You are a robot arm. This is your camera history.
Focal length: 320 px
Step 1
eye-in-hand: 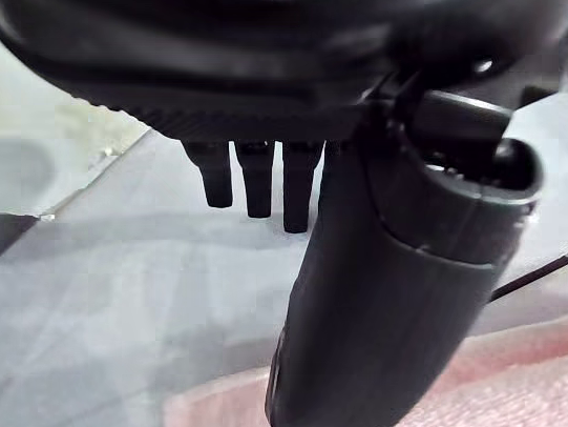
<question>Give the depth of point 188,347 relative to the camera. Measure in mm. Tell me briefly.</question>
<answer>Point 188,347 appears at a camera distance of 266 millimeters.</answer>
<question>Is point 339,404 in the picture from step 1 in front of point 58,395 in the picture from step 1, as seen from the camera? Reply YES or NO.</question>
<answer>YES</answer>
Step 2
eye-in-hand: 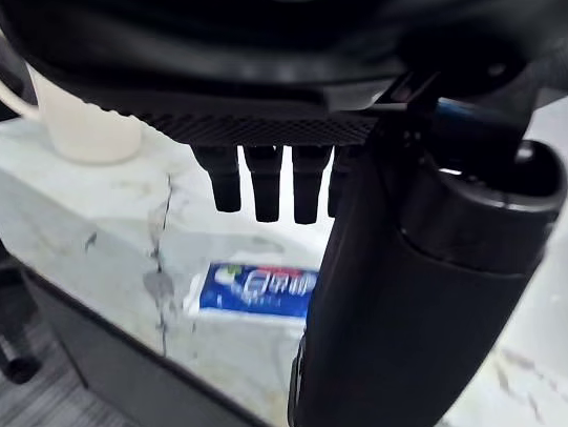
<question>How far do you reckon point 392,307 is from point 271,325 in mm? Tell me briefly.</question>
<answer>Going straight from point 392,307 to point 271,325 covers 177 millimeters.</answer>
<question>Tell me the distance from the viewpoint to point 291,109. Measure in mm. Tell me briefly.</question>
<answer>The range from the camera to point 291,109 is 63 millimeters.</answer>
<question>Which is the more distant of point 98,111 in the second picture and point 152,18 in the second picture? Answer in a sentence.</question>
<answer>From the camera's viewpoint, the farther of point 98,111 in the second picture and point 152,18 in the second picture is point 98,111 in the second picture.</answer>
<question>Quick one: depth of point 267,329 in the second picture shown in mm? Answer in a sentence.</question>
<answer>Looking through the camera, point 267,329 in the second picture shown is about 224 millimeters away.</answer>
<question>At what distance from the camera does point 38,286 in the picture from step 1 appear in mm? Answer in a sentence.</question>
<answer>Measured from the camera, point 38,286 in the picture from step 1 is 320 millimeters away.</answer>
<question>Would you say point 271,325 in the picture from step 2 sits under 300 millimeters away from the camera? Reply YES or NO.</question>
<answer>YES</answer>
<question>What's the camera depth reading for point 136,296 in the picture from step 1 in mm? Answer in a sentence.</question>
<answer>Measured from the camera, point 136,296 in the picture from step 1 is 285 millimeters away.</answer>
